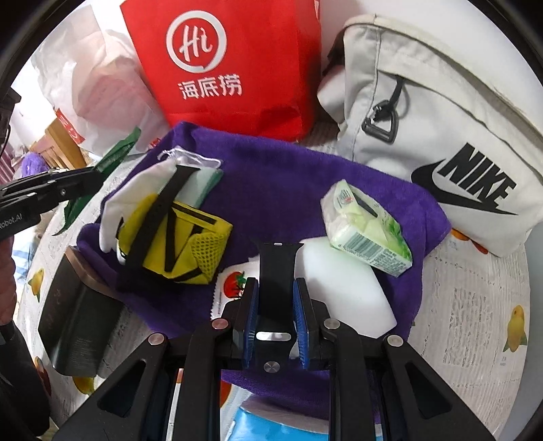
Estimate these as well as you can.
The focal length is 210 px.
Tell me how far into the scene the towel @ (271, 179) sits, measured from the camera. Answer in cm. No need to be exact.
22 cm
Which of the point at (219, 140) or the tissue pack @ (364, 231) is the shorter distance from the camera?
The tissue pack @ (364, 231)
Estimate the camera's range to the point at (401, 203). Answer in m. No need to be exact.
0.17 m
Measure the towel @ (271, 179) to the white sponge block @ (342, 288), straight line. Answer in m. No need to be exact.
0.14 m
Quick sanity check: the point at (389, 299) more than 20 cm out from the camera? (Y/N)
N
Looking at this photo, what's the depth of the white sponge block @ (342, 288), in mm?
127 mm
